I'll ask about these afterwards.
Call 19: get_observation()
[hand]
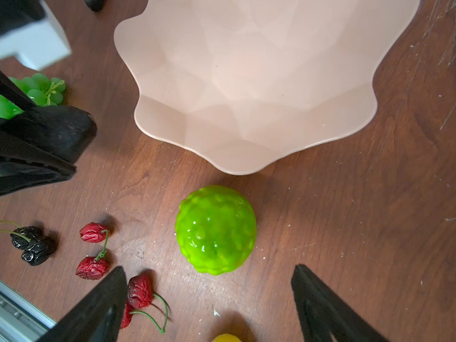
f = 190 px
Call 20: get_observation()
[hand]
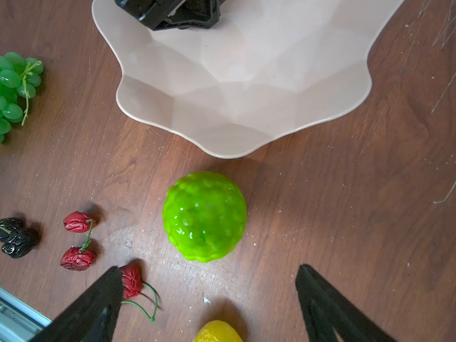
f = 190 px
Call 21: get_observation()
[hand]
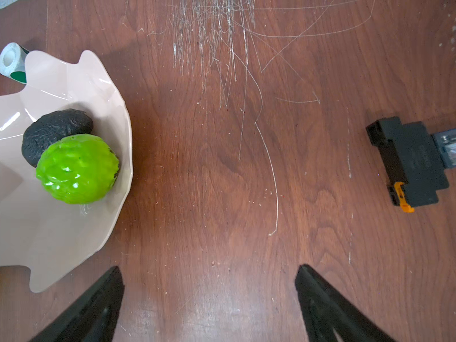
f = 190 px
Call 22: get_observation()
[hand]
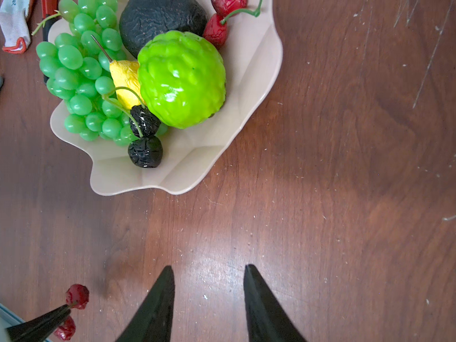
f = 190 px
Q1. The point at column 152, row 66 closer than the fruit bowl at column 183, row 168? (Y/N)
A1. Y

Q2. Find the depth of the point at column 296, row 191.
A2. 18.6 cm

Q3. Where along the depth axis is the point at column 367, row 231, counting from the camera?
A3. 17.0 cm

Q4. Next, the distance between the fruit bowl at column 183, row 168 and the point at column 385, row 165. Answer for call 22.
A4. 16.4 cm

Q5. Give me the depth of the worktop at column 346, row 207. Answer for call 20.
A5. 20.3 cm

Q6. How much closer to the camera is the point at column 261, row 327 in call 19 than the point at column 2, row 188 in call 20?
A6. 3.3 cm

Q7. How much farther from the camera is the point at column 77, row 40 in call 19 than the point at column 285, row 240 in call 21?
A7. 6.7 cm

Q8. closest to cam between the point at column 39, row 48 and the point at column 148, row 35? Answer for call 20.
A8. the point at column 148, row 35

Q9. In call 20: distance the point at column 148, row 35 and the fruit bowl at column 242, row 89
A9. 11.8 cm

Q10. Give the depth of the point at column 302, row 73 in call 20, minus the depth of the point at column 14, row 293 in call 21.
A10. -7.3 cm

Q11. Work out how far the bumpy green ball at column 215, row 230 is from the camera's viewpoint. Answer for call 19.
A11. 15.1 cm

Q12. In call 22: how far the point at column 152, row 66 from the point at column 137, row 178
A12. 9.6 cm

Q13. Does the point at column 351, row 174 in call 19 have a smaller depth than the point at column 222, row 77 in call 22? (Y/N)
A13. N

